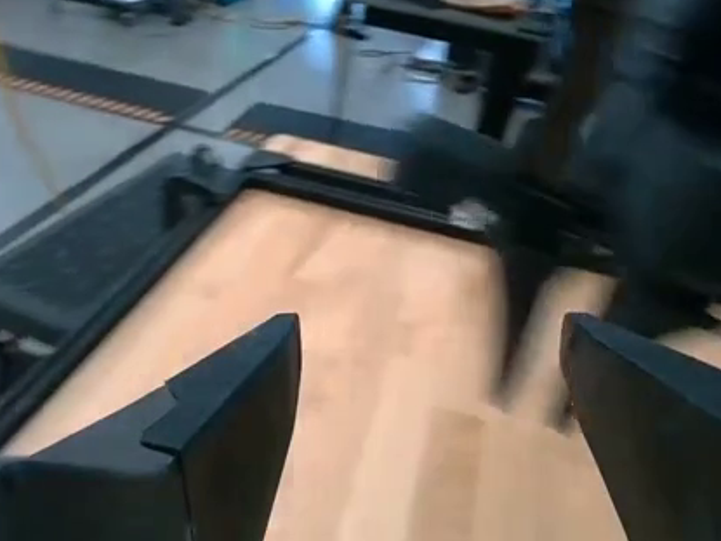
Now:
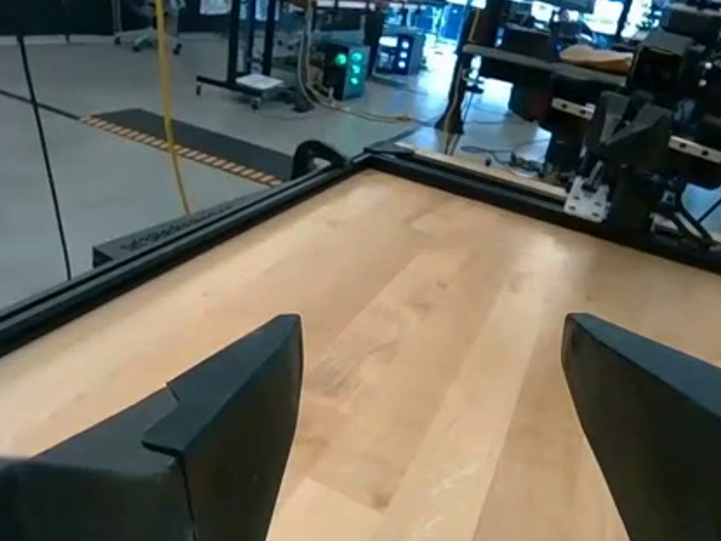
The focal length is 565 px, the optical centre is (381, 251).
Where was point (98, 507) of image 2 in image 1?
on the gripper
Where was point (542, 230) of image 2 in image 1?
[436, 248]
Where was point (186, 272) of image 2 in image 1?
[52, 419]
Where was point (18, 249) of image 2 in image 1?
out of view
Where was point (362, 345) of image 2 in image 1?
hidden
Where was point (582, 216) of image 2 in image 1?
[473, 226]
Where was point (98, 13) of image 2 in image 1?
out of view
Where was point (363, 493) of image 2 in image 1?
out of view
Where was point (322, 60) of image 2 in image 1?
out of view
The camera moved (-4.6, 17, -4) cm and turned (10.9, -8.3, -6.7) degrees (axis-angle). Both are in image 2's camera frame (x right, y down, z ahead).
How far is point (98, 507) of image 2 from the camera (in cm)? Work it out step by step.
Match in image 1: it moves with the camera, so can't triangulate
Depth: about 4.3 cm
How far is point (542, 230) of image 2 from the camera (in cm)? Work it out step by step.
Match in image 1: (436, 248)
Lens distortion: small
With the camera's turn undone = (436, 248) rotated by (-10.9, 8.3, 6.7) degrees = (516, 370)
Shift in y = 370 - 230 = 140 px
Pixels from centre = 370 - 251 = 119 px
Depth = (focal length * move down - pixels from centre * move ahead) / shift = (565 * 17 - 119 * (-4)) / 140 = (9605 - (-476)) / 140 = 10081 / 140 = 72.0 cm
